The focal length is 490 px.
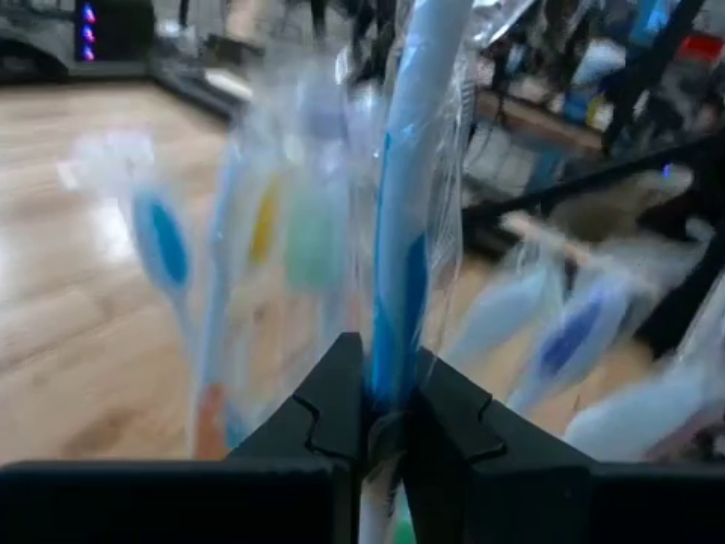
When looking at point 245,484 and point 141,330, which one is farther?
point 141,330

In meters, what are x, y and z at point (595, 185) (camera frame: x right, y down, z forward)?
(0.215, -0.081, 0.469)

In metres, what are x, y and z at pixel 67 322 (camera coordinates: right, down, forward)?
(-0.183, 0.031, 0.289)

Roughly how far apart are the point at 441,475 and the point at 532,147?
5.352ft

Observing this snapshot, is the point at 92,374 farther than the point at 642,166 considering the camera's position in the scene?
No

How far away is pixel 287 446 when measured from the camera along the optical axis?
59 mm

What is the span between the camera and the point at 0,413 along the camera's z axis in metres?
0.227

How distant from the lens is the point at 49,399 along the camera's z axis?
0.242m

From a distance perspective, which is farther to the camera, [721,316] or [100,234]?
[721,316]

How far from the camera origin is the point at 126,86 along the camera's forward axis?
66.8 centimetres

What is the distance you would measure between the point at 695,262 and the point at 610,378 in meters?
0.139

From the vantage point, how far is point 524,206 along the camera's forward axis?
50.5 cm

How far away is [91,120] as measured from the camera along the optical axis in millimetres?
545

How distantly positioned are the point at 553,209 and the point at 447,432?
0.474 metres

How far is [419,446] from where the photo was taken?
75 mm

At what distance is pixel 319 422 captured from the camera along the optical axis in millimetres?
65

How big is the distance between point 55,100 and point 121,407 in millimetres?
484
